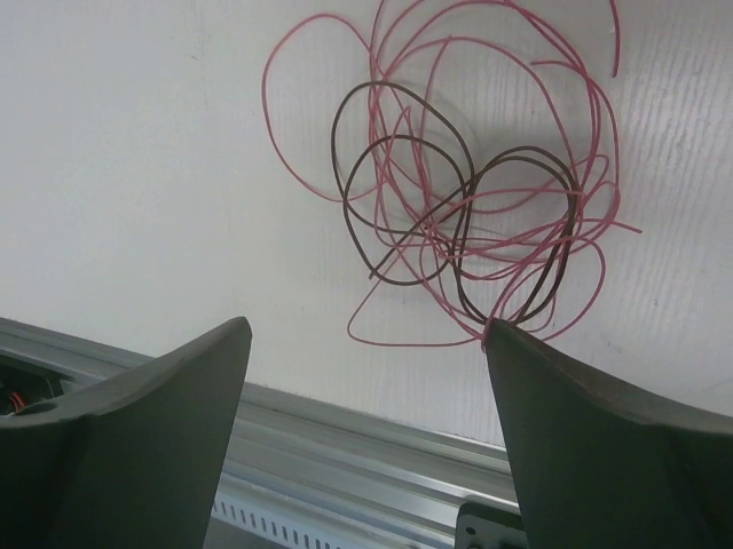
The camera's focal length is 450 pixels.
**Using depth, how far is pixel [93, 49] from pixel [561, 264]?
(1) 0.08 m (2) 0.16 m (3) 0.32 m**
3

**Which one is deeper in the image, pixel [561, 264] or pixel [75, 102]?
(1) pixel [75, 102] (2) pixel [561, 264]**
1

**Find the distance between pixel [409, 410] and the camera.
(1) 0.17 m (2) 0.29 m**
2

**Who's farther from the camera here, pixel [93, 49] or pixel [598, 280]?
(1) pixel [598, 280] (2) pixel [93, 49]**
2

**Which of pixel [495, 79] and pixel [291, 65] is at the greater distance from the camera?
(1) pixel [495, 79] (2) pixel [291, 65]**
2

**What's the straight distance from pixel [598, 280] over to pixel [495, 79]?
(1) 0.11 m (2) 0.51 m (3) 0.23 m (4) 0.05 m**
1

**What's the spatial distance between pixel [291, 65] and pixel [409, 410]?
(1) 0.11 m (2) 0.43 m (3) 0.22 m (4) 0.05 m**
3

